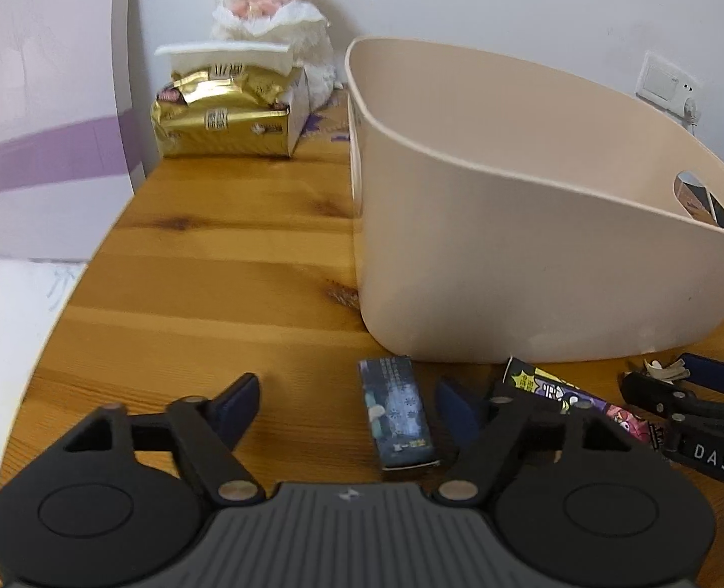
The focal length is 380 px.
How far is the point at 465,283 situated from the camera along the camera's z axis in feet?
0.432

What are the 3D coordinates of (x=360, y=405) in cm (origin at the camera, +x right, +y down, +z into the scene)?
(-0.1, 5.4, 17.6)

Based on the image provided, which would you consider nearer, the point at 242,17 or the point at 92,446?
the point at 92,446

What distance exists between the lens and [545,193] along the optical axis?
0.095m

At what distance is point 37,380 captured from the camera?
15.8 cm

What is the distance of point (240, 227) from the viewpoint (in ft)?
0.837

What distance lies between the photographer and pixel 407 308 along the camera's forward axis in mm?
153

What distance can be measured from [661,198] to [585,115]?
4.25 inches

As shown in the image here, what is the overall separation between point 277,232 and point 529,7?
48.6cm

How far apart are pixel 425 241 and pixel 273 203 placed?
186 mm

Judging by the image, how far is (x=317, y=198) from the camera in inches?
11.16

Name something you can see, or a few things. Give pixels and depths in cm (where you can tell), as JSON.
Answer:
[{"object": "white plush lamb", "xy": [273, 19], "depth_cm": 30.3}, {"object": "purple cartoon-print box", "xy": [570, 401]}, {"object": "purple-white board", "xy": [37, 114]}, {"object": "beige plastic bin", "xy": [525, 245], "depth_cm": 11.3}, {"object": "small dark blue box", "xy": [397, 413], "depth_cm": 15.0}, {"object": "gold tissue pack", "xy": [228, 114], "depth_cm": 29.1}]

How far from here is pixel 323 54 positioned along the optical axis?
37.5cm

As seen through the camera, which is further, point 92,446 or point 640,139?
point 640,139

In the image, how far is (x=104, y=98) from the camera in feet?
1.226

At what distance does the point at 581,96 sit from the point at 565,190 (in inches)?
9.67

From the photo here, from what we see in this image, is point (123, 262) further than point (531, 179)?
Yes

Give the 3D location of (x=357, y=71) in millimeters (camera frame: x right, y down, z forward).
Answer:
(-2, -138, 204)
